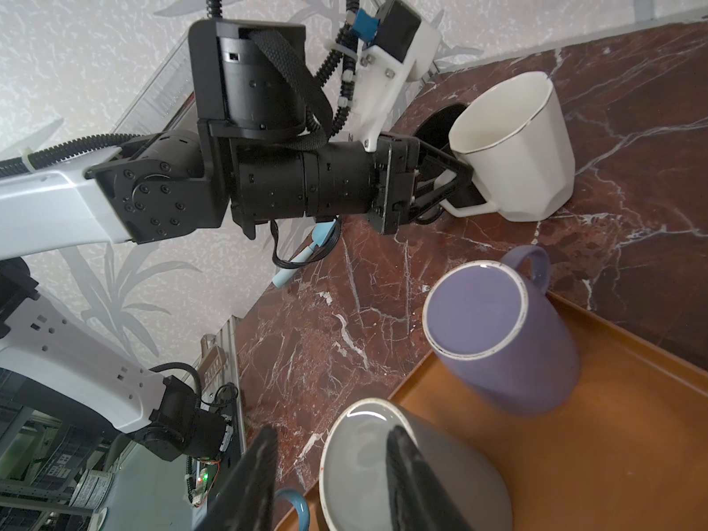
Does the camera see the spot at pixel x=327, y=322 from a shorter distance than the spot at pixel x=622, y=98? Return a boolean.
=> false
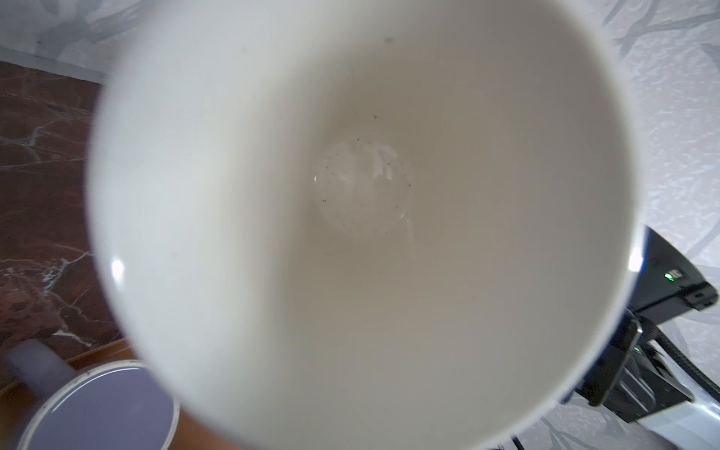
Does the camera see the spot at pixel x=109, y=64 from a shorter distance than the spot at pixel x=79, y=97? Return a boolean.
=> false
